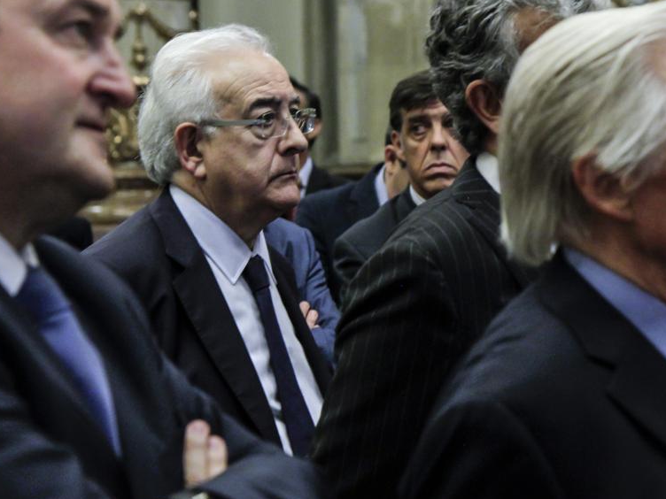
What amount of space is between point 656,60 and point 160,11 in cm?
816

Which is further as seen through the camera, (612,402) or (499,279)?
(499,279)

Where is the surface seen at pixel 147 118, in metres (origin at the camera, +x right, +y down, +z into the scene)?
(-0.43, -0.30, 4.31)

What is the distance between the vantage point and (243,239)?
4.08 metres

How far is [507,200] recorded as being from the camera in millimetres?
2465

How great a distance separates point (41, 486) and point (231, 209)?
7.51ft

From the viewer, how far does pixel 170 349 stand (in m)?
3.71

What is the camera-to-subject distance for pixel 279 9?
11587 mm

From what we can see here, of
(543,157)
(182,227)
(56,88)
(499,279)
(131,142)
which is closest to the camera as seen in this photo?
(56,88)

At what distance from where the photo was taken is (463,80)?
11.0ft

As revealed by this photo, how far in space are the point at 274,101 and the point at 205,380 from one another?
0.81m

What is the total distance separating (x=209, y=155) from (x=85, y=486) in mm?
2284

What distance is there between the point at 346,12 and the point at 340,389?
27.0 ft

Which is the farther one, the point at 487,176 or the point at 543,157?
the point at 487,176

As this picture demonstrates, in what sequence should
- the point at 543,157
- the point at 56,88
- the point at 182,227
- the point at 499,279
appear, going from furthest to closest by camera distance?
1. the point at 182,227
2. the point at 499,279
3. the point at 543,157
4. the point at 56,88

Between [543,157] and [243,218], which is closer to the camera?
[543,157]

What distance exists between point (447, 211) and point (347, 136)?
25.9 feet

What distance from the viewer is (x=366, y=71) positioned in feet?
35.8

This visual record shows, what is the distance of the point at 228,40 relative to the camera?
168 inches

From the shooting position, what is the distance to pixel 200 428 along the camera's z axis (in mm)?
2231

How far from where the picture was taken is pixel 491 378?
7.51ft

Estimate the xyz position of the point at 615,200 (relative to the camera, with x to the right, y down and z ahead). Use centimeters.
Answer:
(36, -6, 236)

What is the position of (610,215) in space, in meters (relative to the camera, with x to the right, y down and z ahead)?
(0.36, -0.04, 2.37)
